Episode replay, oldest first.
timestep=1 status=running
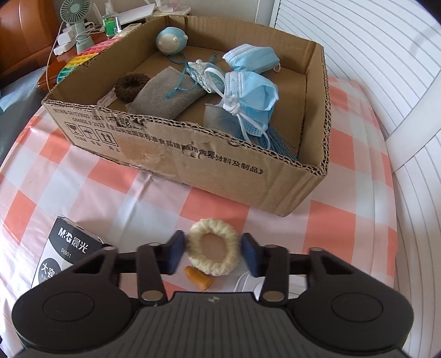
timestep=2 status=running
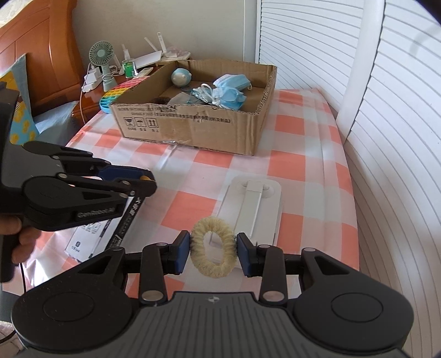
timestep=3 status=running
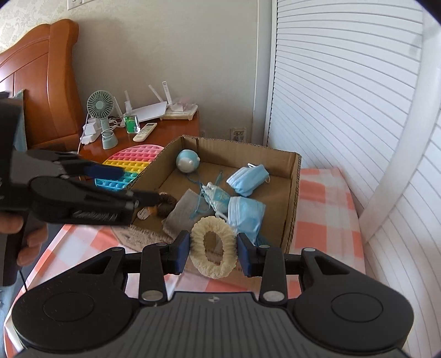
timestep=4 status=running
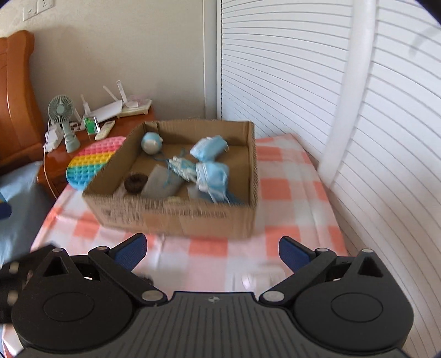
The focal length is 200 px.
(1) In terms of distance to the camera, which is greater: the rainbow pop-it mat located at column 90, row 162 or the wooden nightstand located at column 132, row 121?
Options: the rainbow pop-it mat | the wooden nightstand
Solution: the wooden nightstand
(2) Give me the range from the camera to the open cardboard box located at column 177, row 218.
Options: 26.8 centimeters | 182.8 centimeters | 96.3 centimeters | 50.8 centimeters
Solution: 26.8 centimeters
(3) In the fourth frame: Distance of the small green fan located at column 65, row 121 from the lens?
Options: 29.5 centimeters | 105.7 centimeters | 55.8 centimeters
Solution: 55.8 centimeters
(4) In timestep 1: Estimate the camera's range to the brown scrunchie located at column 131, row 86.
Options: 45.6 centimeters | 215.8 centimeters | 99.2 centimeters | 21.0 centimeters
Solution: 21.0 centimeters
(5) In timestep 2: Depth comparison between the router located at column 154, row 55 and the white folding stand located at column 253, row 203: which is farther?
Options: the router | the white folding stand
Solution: the router
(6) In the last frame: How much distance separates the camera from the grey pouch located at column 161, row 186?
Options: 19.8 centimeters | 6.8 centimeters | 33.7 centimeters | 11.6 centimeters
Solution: 33.7 centimeters
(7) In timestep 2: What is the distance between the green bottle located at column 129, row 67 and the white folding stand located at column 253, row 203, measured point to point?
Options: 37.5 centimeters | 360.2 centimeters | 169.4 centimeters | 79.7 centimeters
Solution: 79.7 centimeters
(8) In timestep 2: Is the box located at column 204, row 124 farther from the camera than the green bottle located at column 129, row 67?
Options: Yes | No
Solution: No
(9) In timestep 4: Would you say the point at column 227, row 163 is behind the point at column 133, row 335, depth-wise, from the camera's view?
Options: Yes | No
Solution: Yes
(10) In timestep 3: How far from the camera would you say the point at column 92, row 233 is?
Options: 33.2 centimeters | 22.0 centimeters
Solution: 33.2 centimeters
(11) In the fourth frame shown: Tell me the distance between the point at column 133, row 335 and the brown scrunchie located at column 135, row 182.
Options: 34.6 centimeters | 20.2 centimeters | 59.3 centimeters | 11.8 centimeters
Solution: 34.6 centimeters
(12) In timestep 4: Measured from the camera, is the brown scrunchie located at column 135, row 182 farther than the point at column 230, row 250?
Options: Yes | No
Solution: Yes
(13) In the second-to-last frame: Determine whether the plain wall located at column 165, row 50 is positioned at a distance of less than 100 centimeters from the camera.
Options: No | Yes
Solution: Yes
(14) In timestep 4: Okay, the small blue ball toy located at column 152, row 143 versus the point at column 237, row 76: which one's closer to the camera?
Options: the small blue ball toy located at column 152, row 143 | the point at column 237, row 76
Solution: the small blue ball toy located at column 152, row 143
